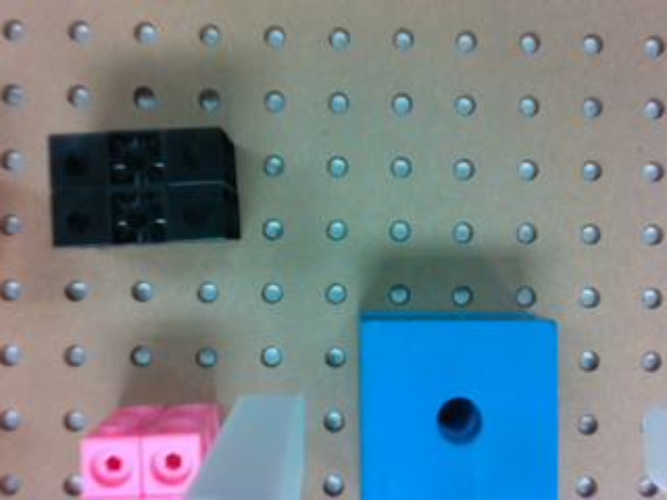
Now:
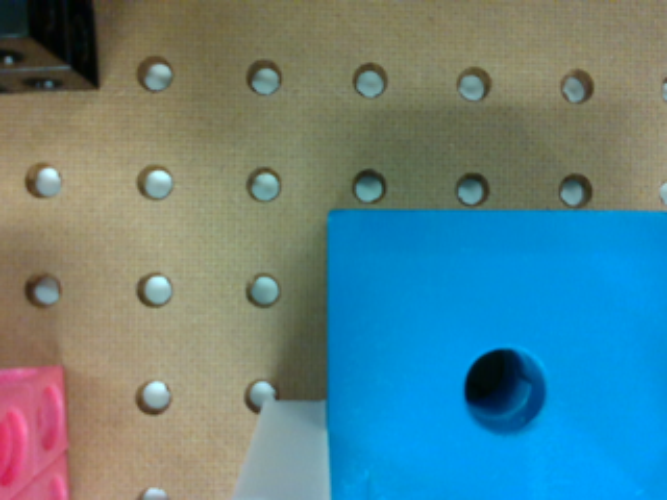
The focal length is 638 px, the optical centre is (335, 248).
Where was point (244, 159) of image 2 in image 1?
[324, 278]
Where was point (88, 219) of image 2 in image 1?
[233, 315]
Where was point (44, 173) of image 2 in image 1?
[207, 287]
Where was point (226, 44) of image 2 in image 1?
[314, 211]
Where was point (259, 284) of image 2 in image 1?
[332, 353]
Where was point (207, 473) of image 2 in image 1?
[302, 467]
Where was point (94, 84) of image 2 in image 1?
[238, 237]
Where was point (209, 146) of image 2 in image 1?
[303, 271]
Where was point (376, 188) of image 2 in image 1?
[403, 294]
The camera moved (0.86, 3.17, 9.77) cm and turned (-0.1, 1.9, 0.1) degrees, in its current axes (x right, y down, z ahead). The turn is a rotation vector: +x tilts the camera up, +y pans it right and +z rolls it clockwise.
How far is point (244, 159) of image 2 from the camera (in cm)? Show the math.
Same point in image 1: (324, 278)
Lens distortion: small
Without the rotation = (324, 278) rotated by (0.1, -1.9, -0.1) degrees = (303, 277)
Shift in y = 277 - 159 = 118 px
Pixels from centre = 277 - 248 = 29 px
Depth = (focal length * move down - pixels from centre * move ahead) / shift = (638 * 3.17 - 29 * 9.77) / 118 = (2022.46 - 283.33) / 118 = 1739.13 / 118 = 14.7 cm
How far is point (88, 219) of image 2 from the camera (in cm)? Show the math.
Same point in image 1: (233, 315)
Lens distortion: small
Without the rotation = (233, 315) rotated by (0.1, -1.9, -0.1) degrees = (211, 314)
Shift in x = 211 - 88 = 123 px
Pixels from centre = 211 - 335 = -124 px
Depth = (focal length * move right - pixels from centre * move ahead) / shift = (638 * 0.86 - (-124) * 9.77) / 123 = (548.68 - (-1211.48)) / 123 = 1760.16 / 123 = 14.3 cm
